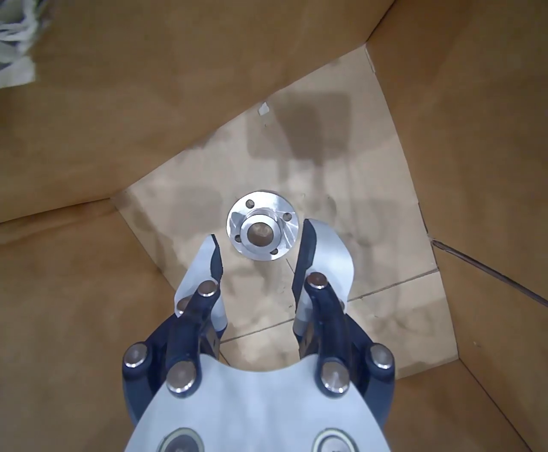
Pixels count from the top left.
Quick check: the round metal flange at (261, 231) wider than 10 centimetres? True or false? false
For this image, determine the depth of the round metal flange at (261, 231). ~16.0 centimetres
